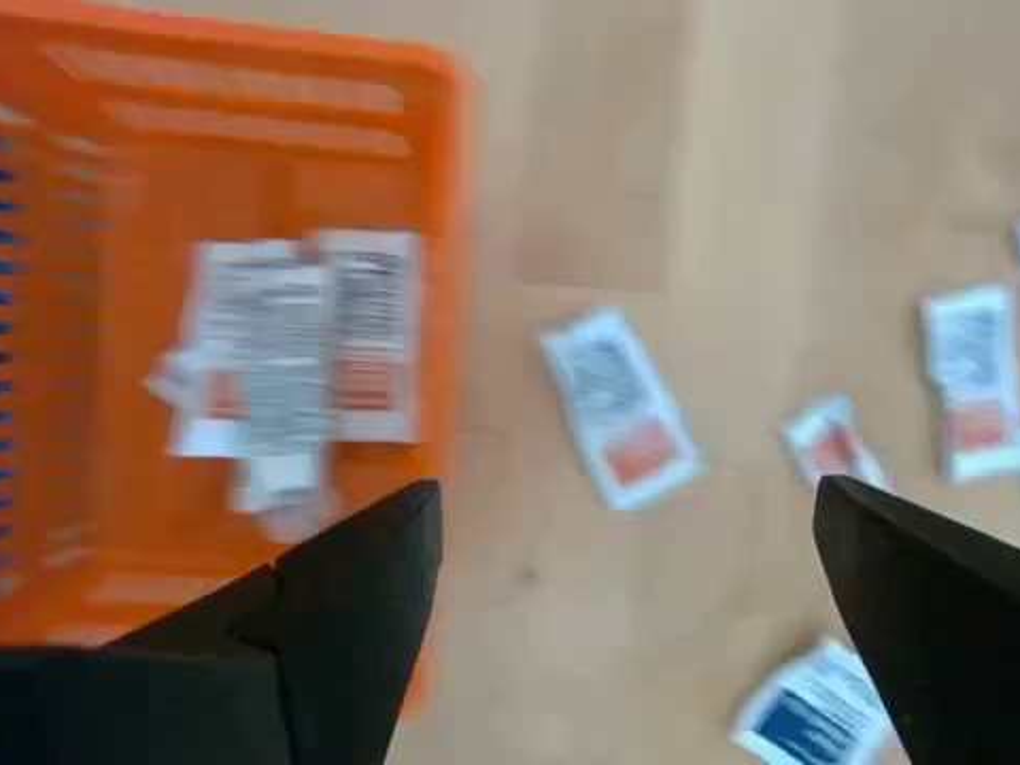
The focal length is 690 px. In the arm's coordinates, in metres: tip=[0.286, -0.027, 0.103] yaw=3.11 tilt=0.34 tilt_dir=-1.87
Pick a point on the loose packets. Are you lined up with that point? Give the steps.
Loose packets: pixel (617, 404)
Going straight down, the gripper lands at: (560, 434)
Gap right in the picture ≈ 0.018 m
Gap up in the picture ≈ 0.009 m
Picture right, in the arm's axes = (cos(yaw), sin(yaw)) = (cos(3.11), sin(3.11)) = (-1.000, 0.032)
Picture up, in the arm's axes = (-sin(yaw), cos(yaw)) = (-0.032, -1.000)
Move = gap right · picture right + gap up · picture up = 0.018 · (-1.000, 0.032) + 0.009 · (-0.032, -1.000) = (-0.018, -0.008) m
Goal = tip + move = (0.286, -0.027) + (-0.018, -0.008) = (0.268, -0.035) m
Length of the move = √((-0.018)² + (-0.008)²) = 0.01970 m
Lined up (within 0.02 m)? 0.01970 < 0.02, so yes
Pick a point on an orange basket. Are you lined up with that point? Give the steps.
Orange basket: pixel (90, 173)
Going straight down, the gripper lands at: (560, 434)
Gap right in the picture ≈ -0.131 m
Gap up in the picture ≈ 0.074 m
Picture right, in the arm's axes = (cos(yaw), sin(yaw)) = (cos(3.11), sin(3.11)) = (-1.000, 0.032)
Picture up, in the arm's axes = (-sin(yaw), cos(yaw)) = (-0.032, -1.000)
Move = gap right · picture right + gap up · picture up = -0.131 · (-1.000, 0.032) + 0.074 · (-0.032, -1.000) = (0.129, -0.078) m
Goal = tip + move = (0.286, -0.027) + (0.129, -0.078) = (0.415, -0.105) m
Length of the move = √(0.129² + (-0.078)²) = 0.151 m
Lined up (within 0.02 m)? 0.151 ≥ 0.02, so no
